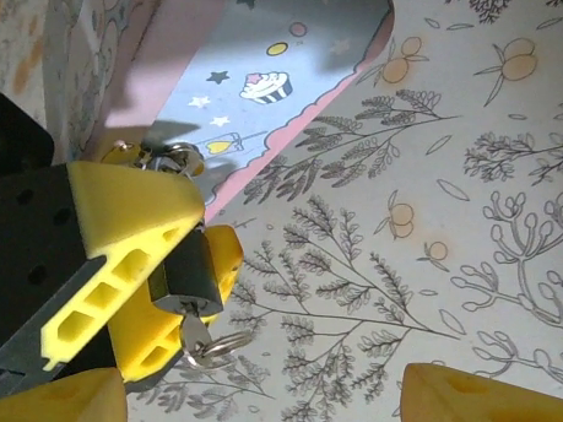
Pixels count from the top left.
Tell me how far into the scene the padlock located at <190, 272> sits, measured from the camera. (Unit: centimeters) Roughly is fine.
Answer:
15 centimetres
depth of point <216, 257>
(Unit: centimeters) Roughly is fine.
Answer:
17 centimetres
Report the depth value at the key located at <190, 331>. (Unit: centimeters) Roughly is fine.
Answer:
15 centimetres
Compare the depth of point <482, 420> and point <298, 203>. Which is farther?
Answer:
Point <298, 203>
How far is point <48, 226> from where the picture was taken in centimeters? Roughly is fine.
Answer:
13 centimetres
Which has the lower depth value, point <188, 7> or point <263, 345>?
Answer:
Point <188, 7>
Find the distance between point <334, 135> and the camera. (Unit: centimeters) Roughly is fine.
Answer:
22 centimetres
